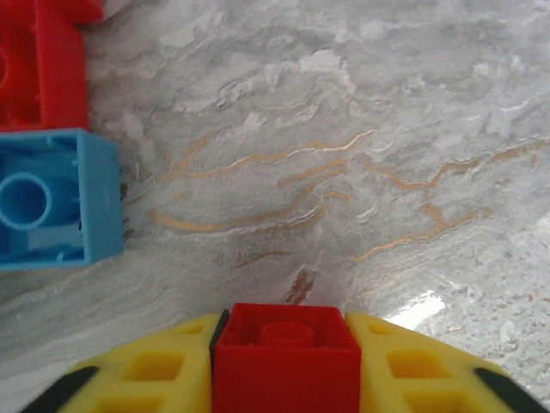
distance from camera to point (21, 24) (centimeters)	7.9
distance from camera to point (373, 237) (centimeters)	10.4
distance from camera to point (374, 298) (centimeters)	10.4
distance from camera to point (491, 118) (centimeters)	10.6
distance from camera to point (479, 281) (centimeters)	10.5
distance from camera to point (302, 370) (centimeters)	6.8
